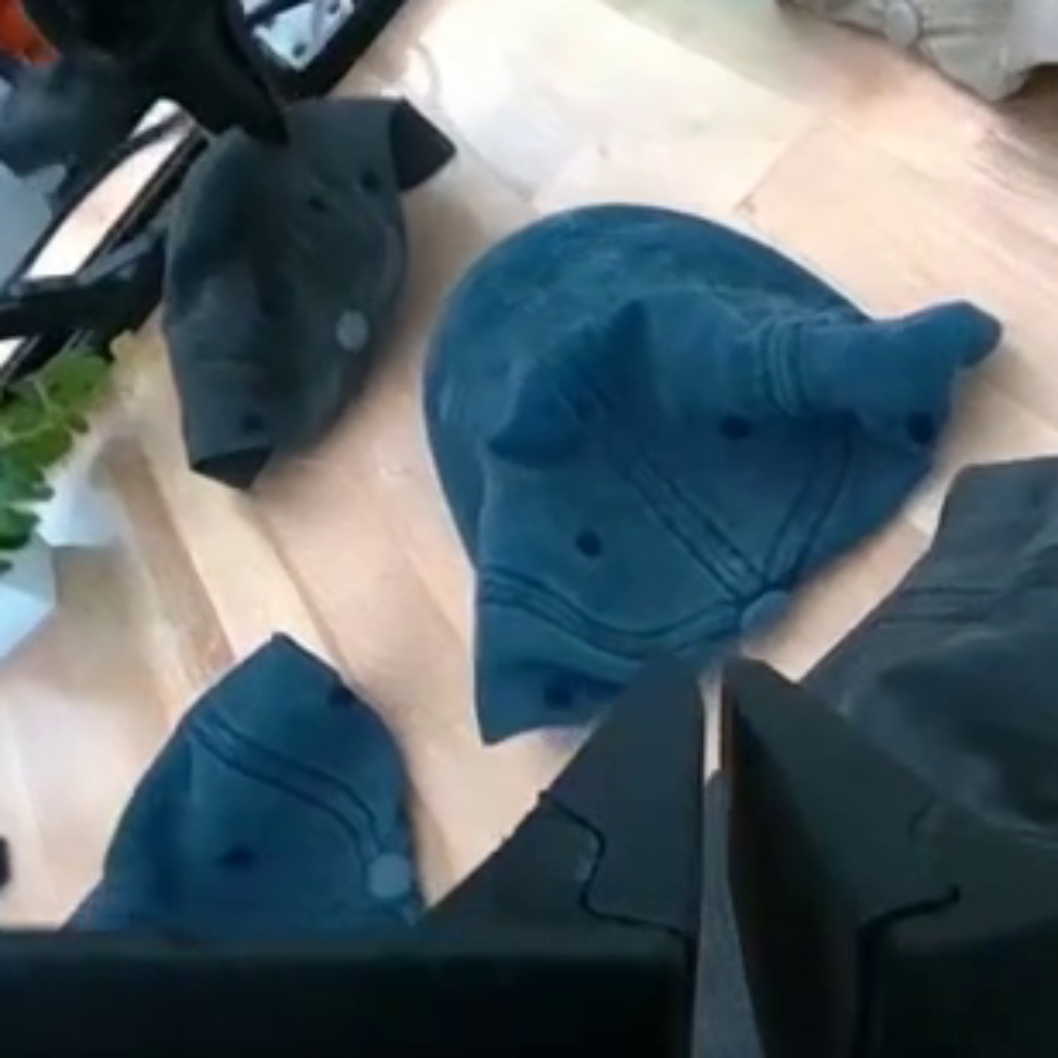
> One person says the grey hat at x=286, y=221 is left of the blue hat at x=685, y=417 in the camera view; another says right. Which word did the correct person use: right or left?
left
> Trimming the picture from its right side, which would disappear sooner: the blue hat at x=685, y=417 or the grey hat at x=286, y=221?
the blue hat
